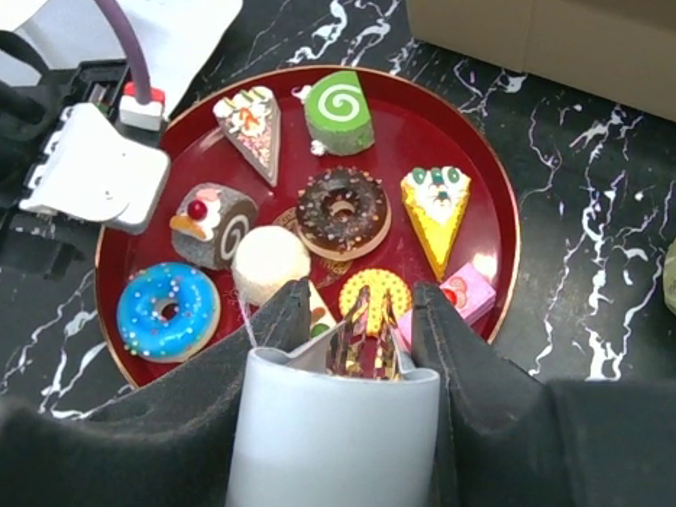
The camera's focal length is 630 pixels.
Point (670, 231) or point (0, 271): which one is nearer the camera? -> The nearer to the camera, of point (670, 231) and point (0, 271), is point (670, 231).
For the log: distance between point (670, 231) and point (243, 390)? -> distance from point (670, 231) to point (243, 390) is roughly 44 cm
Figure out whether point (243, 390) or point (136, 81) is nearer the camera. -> Between point (136, 81) and point (243, 390), the one closer to the camera is point (243, 390).
